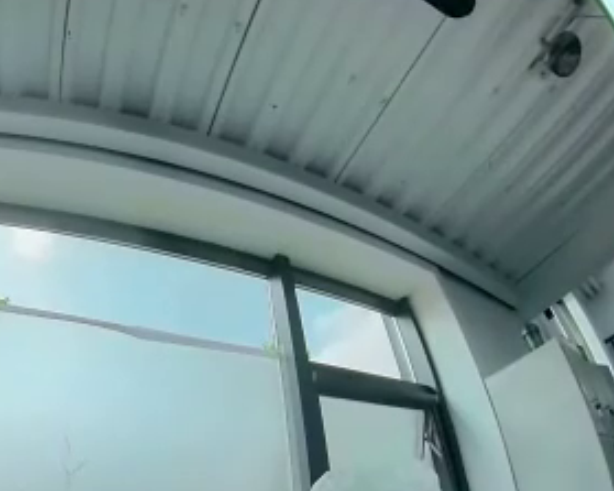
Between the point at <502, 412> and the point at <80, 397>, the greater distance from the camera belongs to the point at <502, 412>.
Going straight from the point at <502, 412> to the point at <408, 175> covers 1.30 m.
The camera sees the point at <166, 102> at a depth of 1.50 m.
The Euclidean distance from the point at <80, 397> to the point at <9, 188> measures 1.07 m.
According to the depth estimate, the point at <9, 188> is 1.19 m from the camera.
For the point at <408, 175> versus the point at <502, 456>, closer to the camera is the point at <502, 456>.
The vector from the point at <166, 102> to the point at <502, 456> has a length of 2.19 m.
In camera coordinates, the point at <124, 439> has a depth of 0.80 m.
